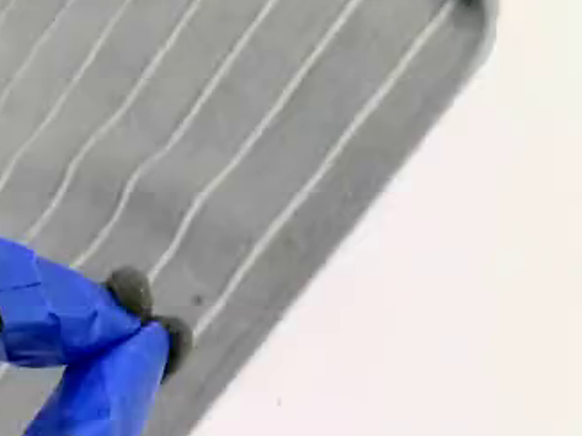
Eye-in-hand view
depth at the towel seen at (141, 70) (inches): 9.9
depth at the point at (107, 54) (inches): 10.2
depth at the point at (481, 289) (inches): 8.0
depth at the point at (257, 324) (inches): 8.7
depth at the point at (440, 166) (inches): 8.4
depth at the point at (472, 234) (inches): 8.1
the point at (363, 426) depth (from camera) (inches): 8.1
